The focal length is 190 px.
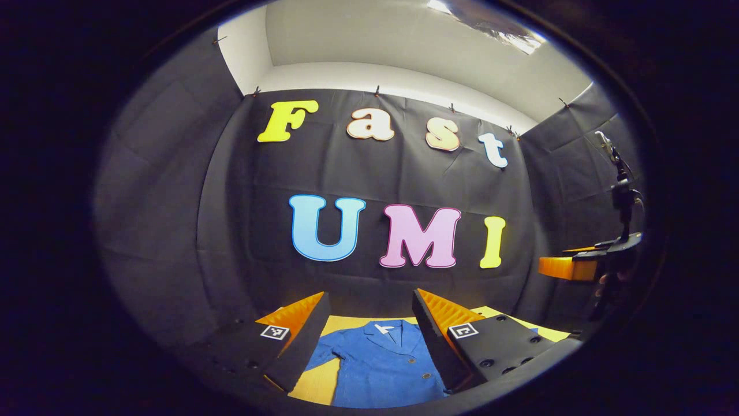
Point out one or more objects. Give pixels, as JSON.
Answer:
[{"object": "yellow-wood table", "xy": [314, 383]}, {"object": "blue buttoned jacket", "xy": [379, 361]}]

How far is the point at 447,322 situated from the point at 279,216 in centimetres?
78.6

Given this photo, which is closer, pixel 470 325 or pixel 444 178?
pixel 470 325

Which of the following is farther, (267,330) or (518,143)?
(518,143)

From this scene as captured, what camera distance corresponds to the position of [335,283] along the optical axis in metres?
0.737

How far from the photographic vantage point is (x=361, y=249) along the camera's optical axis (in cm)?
74.4

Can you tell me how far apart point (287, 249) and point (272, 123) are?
2.333 ft

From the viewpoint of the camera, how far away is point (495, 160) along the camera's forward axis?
76.5cm

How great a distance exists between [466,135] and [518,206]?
0.506 m

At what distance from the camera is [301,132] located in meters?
0.743

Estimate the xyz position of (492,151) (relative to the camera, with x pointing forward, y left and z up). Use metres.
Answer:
(0.766, -0.648, 0.372)

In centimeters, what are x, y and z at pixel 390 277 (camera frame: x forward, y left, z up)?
(74.5, -9.1, -30.8)

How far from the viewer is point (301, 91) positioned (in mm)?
756

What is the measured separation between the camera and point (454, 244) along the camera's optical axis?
0.754 m

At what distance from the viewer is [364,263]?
29.25 inches

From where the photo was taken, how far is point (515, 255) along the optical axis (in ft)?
2.419

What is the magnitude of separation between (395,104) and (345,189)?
55.0cm
